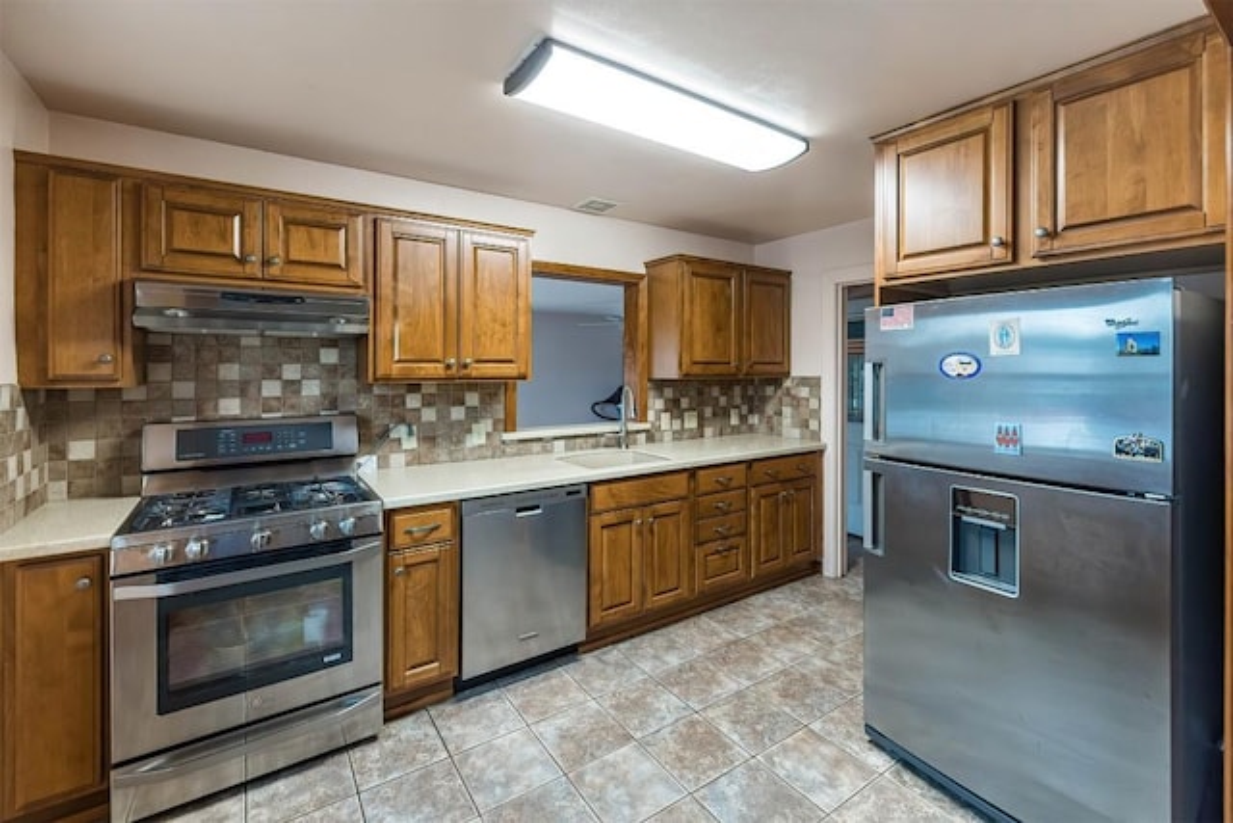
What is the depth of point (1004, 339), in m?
1.698
